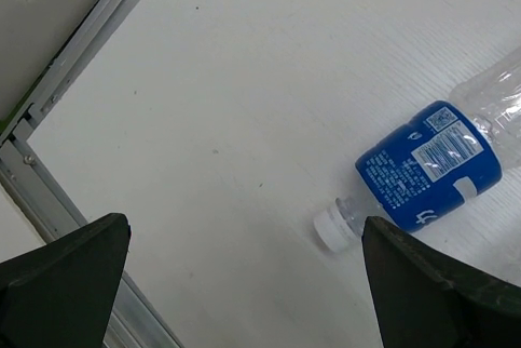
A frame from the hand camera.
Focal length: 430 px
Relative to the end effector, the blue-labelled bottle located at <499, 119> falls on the right.
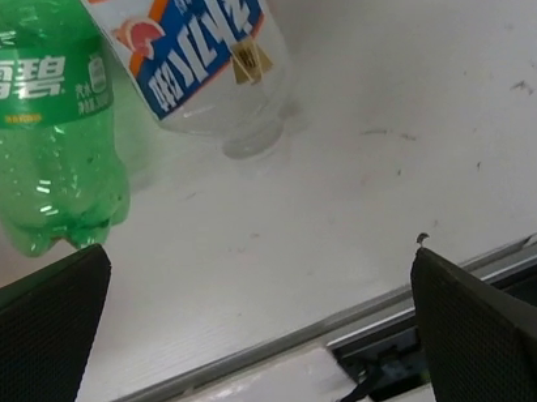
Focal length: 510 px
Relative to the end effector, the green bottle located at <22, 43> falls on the left.
